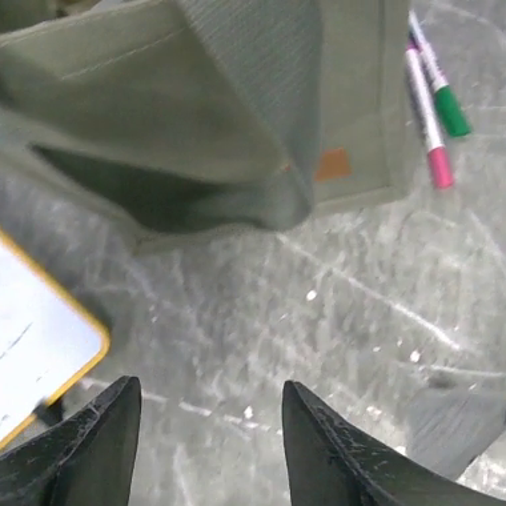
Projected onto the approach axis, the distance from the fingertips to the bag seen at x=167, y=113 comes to 14.3 centimeters.
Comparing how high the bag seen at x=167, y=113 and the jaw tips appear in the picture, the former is higher.
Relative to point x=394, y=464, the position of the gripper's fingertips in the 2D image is higher.
